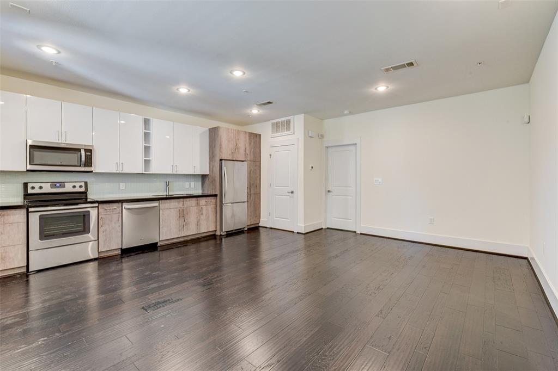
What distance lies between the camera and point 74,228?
3619 mm

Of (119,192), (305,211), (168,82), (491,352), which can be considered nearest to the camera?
(491,352)

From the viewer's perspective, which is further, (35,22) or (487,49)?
(487,49)

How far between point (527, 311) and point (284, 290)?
2.34 metres

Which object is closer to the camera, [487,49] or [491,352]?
[491,352]

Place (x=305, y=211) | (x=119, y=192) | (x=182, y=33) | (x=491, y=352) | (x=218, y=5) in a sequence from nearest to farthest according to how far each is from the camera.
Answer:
(x=491, y=352)
(x=218, y=5)
(x=182, y=33)
(x=119, y=192)
(x=305, y=211)

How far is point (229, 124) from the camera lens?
22.1 ft

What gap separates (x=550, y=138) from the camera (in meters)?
2.53

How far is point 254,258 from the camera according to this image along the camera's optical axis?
3887 millimetres

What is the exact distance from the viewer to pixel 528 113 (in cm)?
384

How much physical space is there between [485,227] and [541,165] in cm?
166

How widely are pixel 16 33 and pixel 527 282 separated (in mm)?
6413

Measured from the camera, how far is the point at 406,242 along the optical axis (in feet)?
16.1

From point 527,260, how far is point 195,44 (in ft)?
18.3

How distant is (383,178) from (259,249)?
3086 millimetres

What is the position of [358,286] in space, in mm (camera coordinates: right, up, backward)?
(927, -1180, -2848)

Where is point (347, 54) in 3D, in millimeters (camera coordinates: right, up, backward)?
(836, 1590, -2977)

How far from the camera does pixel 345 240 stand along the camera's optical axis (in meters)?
5.07

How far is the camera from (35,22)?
2391 millimetres

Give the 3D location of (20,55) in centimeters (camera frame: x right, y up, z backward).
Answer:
(-319, 161, -304)

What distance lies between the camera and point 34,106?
348cm

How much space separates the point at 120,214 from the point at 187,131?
7.21 ft
